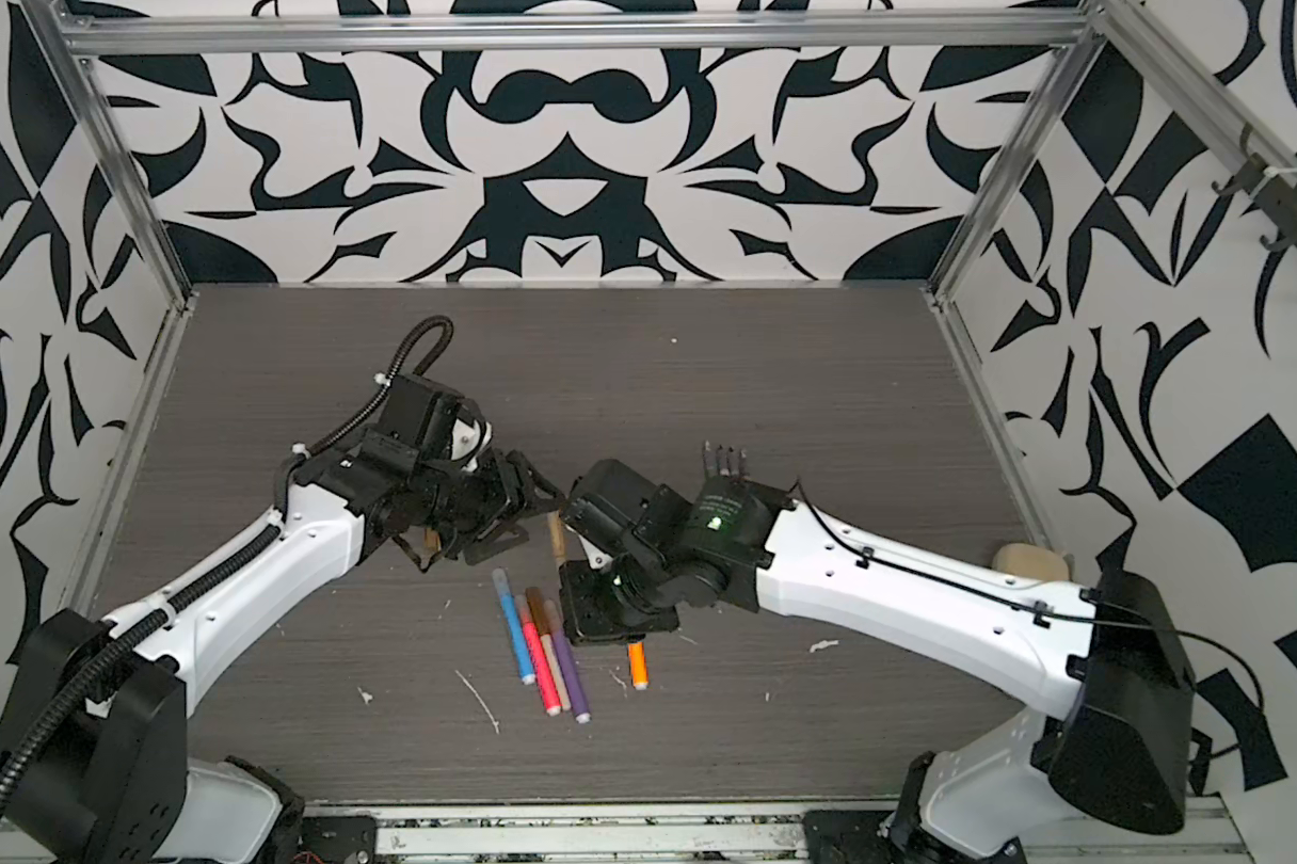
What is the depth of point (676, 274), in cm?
127.5
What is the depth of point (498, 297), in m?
1.266
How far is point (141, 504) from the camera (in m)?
1.010
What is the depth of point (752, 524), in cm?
53.9
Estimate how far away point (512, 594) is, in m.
0.910
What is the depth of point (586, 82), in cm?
102.2
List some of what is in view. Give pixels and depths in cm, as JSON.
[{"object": "brown capped cream pen", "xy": [535, 597], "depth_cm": 91.6}, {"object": "pink red highlighter pen", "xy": [546, 684], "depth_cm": 84.8}, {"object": "blue highlighter pen", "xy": [526, 673], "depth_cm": 85.7}]
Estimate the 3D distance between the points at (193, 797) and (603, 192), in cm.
88.2
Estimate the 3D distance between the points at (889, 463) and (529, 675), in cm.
53.3
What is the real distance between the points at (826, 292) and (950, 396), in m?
0.236
